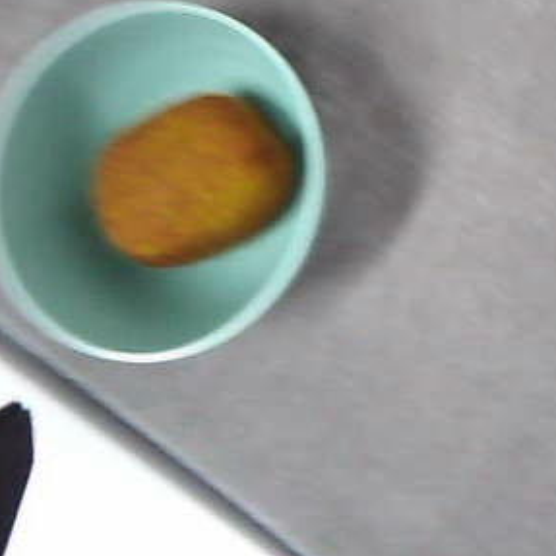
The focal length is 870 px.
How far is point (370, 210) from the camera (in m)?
0.328
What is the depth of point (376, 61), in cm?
33.1
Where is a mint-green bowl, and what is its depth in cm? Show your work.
Position in the image: (132, 57)
Opposite edges: (151, 0), (151, 361)
Size in the image = 361 - 0 = 361 px
Real size ≈ 12.1 cm
Distance from the camera = focal length × real size / size in the image = 870 × 12.1 / 361 = 29.2 cm
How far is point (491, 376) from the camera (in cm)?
31.2
